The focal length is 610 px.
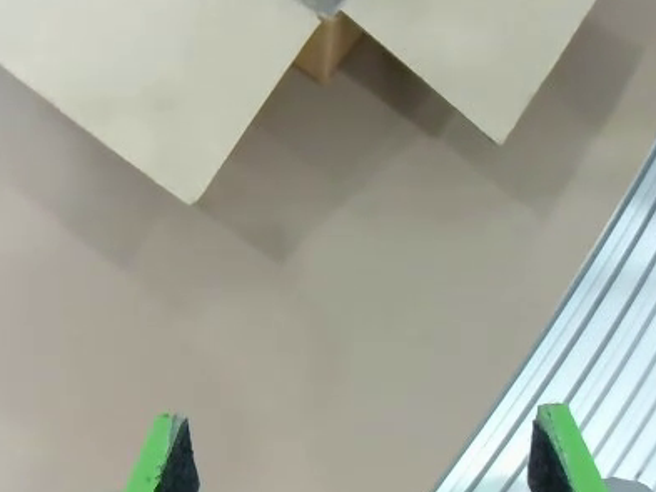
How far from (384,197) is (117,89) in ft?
0.616

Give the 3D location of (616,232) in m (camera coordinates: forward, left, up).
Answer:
(0.561, -0.289, 0.014)

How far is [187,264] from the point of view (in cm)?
39.8

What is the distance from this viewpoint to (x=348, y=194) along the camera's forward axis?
40.7 cm

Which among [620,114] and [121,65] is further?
[620,114]

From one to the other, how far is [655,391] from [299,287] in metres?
0.397

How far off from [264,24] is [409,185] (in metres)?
0.152

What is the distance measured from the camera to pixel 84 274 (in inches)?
15.53

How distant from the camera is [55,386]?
0.385 metres

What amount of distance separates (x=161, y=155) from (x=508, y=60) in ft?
0.673

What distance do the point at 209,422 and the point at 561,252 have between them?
10.65 inches

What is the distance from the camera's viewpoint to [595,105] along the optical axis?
0.421m

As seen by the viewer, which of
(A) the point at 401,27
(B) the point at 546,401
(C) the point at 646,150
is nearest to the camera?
(A) the point at 401,27

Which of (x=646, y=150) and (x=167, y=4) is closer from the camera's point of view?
(x=167, y=4)

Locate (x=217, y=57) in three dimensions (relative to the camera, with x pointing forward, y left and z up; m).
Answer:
(0.322, 0.062, 0.105)

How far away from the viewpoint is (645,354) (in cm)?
54.6

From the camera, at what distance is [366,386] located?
1.290 ft

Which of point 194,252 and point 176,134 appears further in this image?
point 194,252

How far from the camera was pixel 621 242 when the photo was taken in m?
0.560

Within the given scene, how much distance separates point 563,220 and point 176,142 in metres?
0.269

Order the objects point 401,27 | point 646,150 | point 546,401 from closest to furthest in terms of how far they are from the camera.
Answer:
point 401,27
point 646,150
point 546,401

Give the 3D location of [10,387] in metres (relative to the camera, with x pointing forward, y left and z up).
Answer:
(0.383, 0.227, -0.099)

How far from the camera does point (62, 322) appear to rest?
390mm
